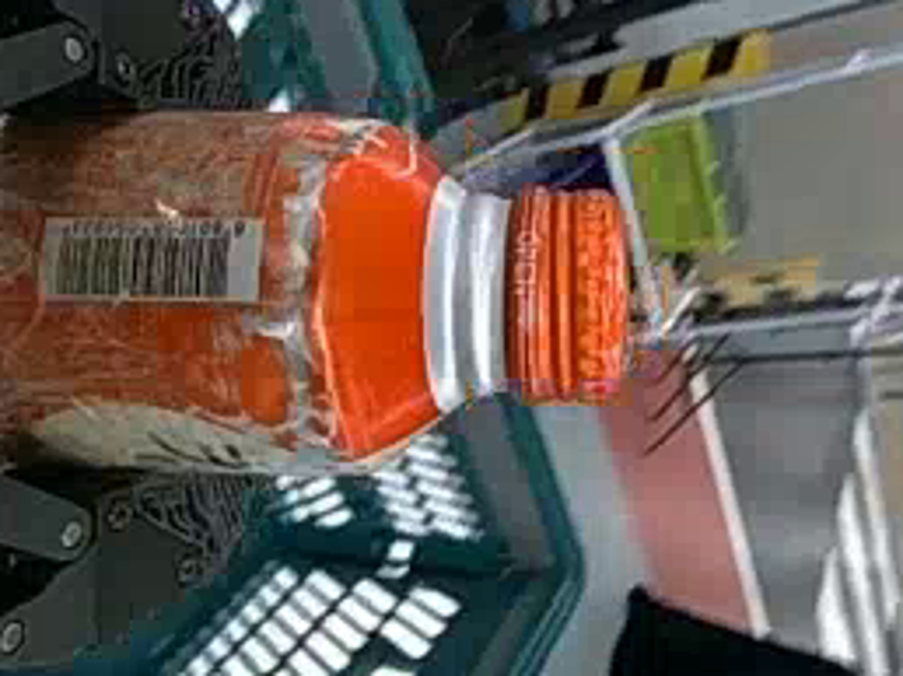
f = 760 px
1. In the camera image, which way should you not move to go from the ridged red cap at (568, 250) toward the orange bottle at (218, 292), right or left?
right
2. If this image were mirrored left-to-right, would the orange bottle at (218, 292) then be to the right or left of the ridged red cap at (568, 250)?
right
